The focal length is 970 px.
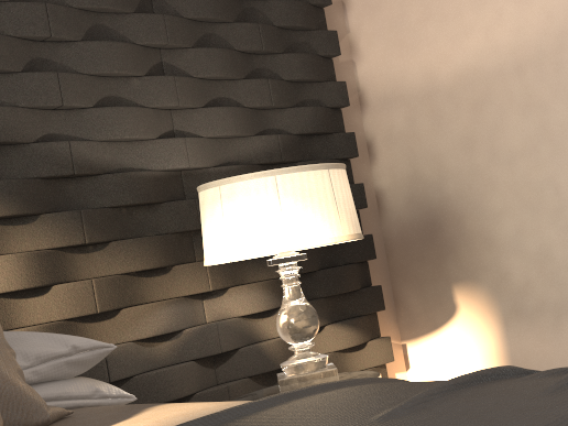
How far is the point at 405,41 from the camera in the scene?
147 inches

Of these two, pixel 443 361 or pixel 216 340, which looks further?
pixel 443 361

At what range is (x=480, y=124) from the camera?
351 centimetres

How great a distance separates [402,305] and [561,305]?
2.46 feet

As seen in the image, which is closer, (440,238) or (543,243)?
(543,243)

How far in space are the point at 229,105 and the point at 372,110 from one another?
28.5 inches

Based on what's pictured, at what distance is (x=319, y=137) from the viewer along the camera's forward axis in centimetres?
367

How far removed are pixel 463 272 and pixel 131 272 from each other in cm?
127

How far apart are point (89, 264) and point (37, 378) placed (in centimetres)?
72

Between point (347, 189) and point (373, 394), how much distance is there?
4.64 feet

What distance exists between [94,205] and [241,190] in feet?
1.66

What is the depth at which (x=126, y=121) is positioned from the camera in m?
3.07

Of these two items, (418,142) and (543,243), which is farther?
(418,142)

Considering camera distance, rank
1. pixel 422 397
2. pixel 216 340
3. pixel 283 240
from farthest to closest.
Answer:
pixel 216 340
pixel 283 240
pixel 422 397

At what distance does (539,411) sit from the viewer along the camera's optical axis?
1151 millimetres

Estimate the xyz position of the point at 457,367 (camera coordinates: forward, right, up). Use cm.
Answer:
(369, 66, -60)

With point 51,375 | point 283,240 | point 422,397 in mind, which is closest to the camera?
point 422,397

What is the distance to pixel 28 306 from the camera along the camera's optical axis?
9.24 feet

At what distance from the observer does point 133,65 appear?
313 cm

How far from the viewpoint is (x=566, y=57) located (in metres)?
3.21

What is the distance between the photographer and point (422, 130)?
12.2ft

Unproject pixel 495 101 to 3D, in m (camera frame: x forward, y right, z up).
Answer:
(3.45, 0.76, 0.41)

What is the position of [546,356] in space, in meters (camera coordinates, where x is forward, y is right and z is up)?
(3.39, 0.93, -0.52)
